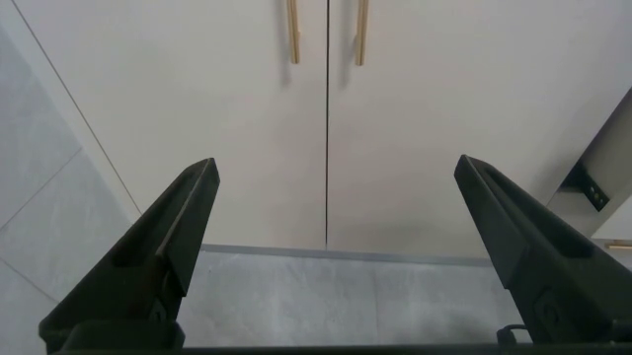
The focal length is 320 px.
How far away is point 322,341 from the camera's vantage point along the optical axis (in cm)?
65.7

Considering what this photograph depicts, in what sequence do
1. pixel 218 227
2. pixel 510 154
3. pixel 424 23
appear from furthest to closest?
pixel 218 227 > pixel 510 154 > pixel 424 23

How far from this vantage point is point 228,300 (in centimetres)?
70.5

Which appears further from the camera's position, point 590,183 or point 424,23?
point 590,183

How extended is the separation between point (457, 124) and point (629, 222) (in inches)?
13.97

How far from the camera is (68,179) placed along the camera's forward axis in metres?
0.515

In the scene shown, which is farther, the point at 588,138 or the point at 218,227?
the point at 218,227

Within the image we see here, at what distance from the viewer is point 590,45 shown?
0.338 meters

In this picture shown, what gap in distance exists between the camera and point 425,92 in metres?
0.382

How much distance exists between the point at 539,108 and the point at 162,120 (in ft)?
1.638

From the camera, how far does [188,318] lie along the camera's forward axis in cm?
70.2

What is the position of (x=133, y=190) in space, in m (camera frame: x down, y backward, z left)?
(0.021, -0.601, 0.337)

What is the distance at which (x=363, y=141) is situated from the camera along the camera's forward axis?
43.7cm

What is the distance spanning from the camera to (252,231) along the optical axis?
0.647m

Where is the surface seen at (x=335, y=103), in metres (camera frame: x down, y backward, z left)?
(-0.095, -0.401, -0.025)

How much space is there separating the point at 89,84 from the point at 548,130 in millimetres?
609

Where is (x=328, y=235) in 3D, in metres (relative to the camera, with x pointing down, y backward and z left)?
(0.107, -0.623, -0.026)

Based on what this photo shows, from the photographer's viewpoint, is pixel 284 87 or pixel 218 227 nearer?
pixel 284 87

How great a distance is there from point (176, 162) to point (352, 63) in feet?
1.087

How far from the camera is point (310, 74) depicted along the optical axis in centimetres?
38.1

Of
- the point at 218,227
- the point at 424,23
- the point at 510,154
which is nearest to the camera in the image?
the point at 424,23

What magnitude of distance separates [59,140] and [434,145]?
1.818 feet

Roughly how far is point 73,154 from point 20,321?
9.92 inches
